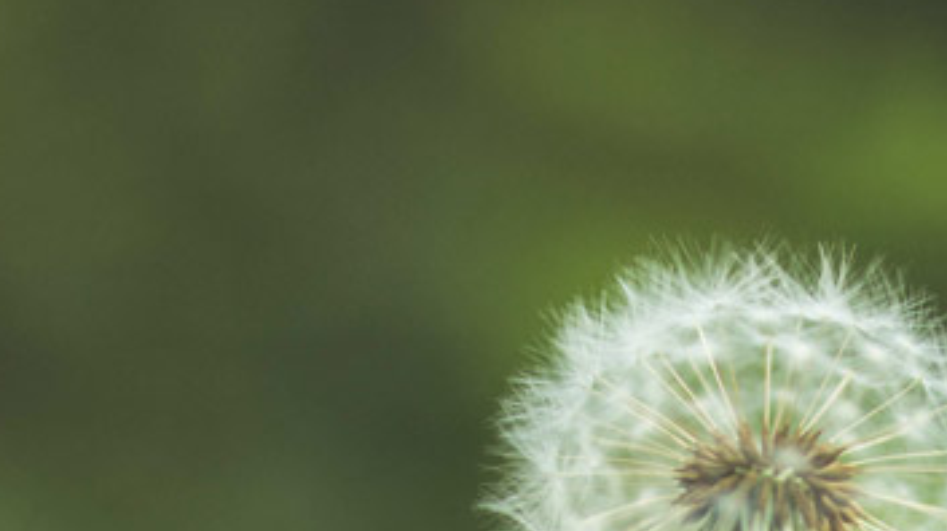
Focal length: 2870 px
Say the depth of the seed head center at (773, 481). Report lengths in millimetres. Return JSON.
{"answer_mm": 233}

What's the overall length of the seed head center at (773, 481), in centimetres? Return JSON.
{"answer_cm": 1.4}

